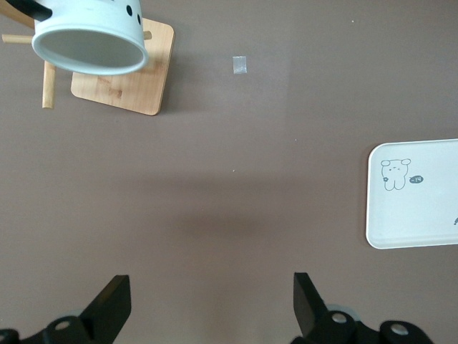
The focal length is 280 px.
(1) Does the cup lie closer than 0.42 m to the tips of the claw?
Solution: yes
